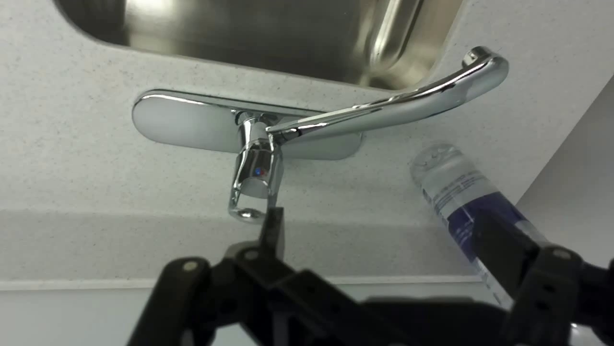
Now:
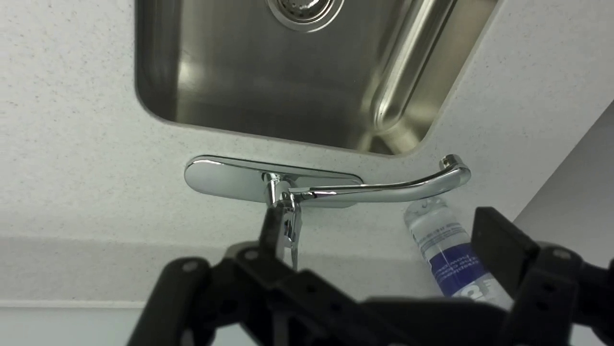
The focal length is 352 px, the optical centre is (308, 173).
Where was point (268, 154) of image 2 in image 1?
[239, 88]
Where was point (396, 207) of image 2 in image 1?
[401, 160]
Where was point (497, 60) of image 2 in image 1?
out of view
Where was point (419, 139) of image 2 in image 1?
[427, 68]
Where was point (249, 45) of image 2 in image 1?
out of view
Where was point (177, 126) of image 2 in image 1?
[116, 47]
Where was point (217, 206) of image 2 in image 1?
[181, 162]
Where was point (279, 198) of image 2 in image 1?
[254, 140]
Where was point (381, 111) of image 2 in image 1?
[377, 51]
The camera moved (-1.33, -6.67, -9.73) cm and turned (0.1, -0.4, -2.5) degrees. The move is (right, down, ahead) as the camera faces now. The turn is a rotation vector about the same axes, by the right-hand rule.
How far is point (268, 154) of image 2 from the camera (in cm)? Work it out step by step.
Same point in image 1: (239, 88)
Lens distortion: small
With the camera's turn undone = (239, 88) rotated by (-0.1, 0.4, 2.5) degrees = (245, 86)
Shift in y = 86 - 154 = -68 px
Pixels from centre = 86 - 173 = -87 px
Depth = (focal length * move down - pixels from centre * move ahead) / shift = (352 * (-6.67) - (-87) * (-9.73)) / (-68) = (-2347.84 - 846.51) / (-68) = -3194.35 / (-68) = 47.0 cm
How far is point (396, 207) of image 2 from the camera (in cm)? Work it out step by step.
Same point in image 1: (401, 160)
Lens distortion: small
With the camera's turn undone = (401, 160) rotated by (-0.1, 0.4, 2.5) degrees = (404, 165)
Shift in y = 165 - 207 = -42 px
Pixels from centre = 165 - 173 = -8 px
Depth = (focal length * move down - pixels from centre * move ahead) / shift = (352 * (-6.67) - (-8) * (-9.73)) / (-42) = (-2347.84 - 77.84) / (-42) = -2425.68 / (-42) = 57.8 cm
